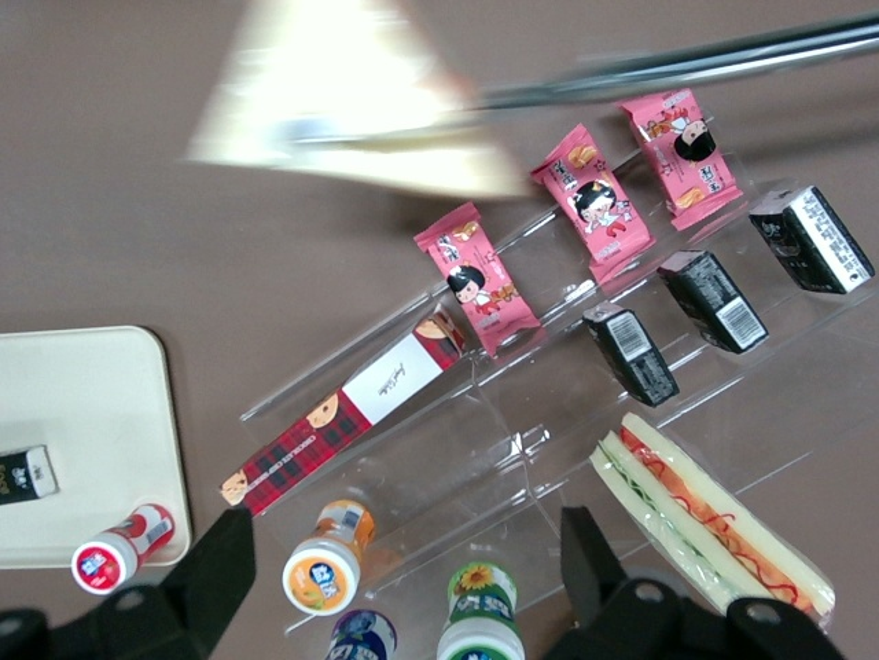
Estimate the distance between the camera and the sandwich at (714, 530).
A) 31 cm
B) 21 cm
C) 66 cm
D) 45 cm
A)

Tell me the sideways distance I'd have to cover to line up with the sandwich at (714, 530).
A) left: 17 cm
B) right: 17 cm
B)

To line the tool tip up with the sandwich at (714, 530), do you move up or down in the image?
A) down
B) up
A)

